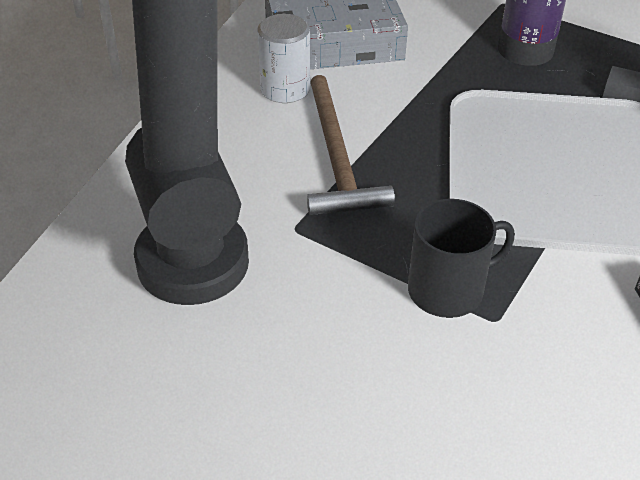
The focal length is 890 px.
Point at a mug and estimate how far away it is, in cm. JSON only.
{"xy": [453, 273], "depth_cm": 96.9}
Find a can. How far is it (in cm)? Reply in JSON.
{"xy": [284, 58], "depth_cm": 124.8}
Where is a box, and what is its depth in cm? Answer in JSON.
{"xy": [349, 30], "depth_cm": 133.2}
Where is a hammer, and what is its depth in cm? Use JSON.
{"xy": [341, 165], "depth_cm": 117.1}
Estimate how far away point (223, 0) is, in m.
2.913
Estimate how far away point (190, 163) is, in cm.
91.9
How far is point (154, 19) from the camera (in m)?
0.802
